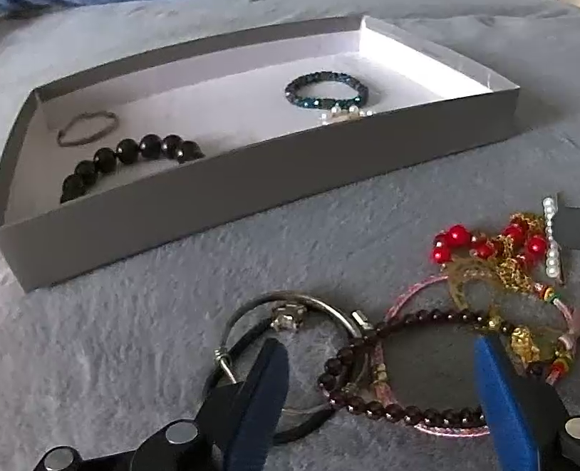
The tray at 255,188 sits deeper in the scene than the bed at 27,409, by 6.3 cm.
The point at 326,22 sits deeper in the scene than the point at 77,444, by 23.1 cm.
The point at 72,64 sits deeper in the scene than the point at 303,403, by 31.3 cm.
